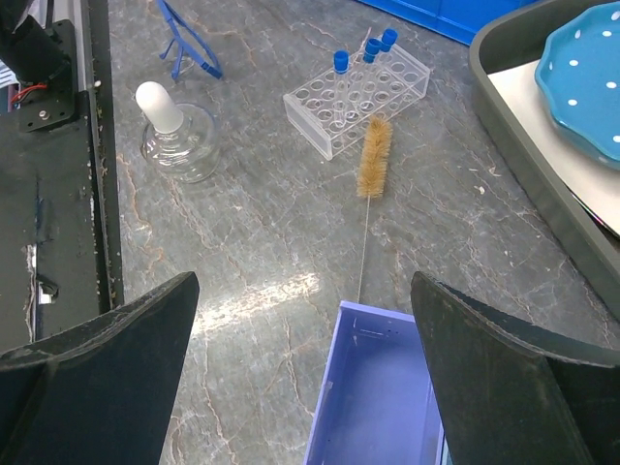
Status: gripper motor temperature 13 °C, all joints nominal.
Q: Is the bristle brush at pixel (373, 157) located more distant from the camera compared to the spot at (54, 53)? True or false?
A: False
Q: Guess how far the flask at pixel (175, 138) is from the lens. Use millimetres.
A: 351 mm
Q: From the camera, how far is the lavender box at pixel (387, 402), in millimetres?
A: 282 mm
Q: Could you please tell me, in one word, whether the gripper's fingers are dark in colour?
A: Yes
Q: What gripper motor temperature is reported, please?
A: The reported gripper motor temperature is 13 °C.
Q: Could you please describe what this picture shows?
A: A robot gripper is held above a grey marbled surface with a clear rack of blue-capped tubes, a bristle brush, a small glass vessel with a white top, and several plastic containers.
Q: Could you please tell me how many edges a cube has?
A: Twelve edges
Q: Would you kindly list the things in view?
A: Tube rack, capped tubes, brush, glass bottle, bins, dotted dish, blue stand, gripper fingers
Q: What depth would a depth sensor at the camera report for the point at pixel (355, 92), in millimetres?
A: 380 mm
